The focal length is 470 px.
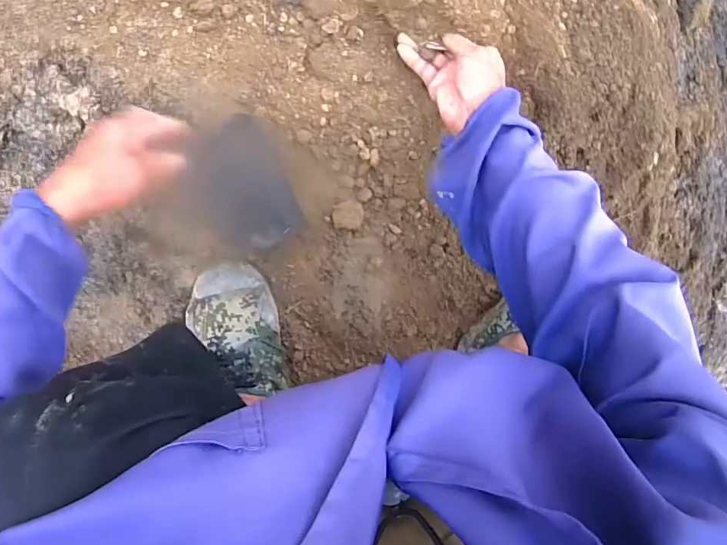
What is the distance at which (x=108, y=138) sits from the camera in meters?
0.312

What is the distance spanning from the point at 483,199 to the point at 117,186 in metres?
0.306

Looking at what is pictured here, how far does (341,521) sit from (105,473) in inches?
4.10

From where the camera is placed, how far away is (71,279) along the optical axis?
0.307 meters

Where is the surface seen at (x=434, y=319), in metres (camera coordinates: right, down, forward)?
(0.096, 0.063, 0.624)

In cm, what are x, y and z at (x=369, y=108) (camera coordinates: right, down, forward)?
(1.1, -16.6, 46.4)

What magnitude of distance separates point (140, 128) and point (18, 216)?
0.412ft

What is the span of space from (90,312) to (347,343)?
326 millimetres

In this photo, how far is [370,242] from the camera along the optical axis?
56.5cm

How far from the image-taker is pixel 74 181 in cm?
29.3

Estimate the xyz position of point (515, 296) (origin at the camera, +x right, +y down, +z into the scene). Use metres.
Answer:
(0.131, 0.022, 0.388)

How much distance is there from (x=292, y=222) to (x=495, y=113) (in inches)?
10.22

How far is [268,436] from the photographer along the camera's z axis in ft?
0.699

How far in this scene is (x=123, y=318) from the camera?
0.524 metres

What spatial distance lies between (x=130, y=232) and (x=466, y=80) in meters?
0.387

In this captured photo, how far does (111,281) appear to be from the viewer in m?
0.499

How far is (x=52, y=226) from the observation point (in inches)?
10.71

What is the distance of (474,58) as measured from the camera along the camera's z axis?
395 millimetres
